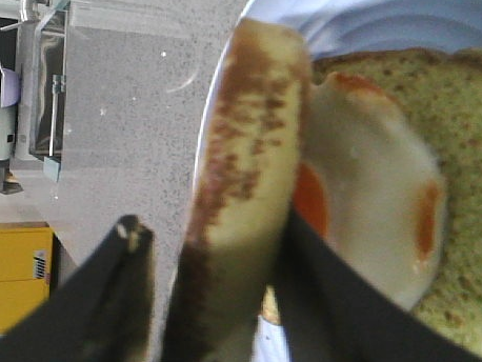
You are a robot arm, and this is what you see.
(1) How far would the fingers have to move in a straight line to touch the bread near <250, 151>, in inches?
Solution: around 1.2 inches
